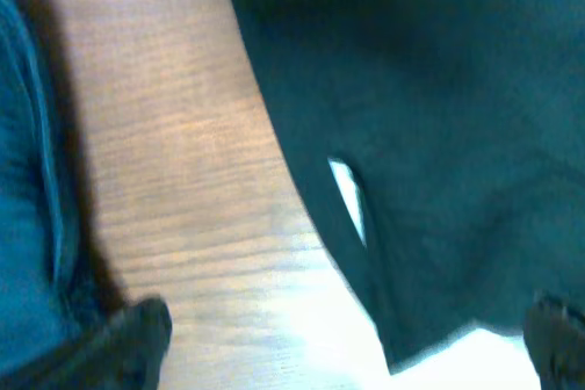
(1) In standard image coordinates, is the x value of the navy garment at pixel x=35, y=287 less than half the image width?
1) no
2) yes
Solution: 2
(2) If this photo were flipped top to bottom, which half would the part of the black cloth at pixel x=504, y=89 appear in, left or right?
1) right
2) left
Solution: 1
